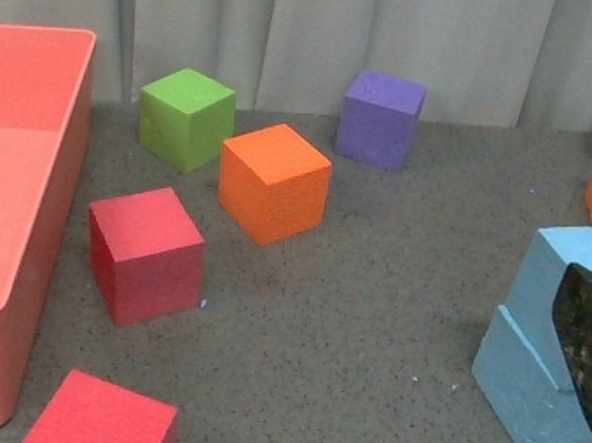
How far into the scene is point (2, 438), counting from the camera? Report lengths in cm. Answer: That's 38.0 cm.
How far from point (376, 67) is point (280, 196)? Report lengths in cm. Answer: Estimated: 24.6 cm.
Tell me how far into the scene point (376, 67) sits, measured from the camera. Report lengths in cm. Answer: That's 70.1 cm.
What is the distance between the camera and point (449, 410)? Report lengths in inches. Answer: It's about 17.6 in away.
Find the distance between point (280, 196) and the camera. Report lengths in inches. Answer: Somewhere near 20.3 in.
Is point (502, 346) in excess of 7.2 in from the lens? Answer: yes
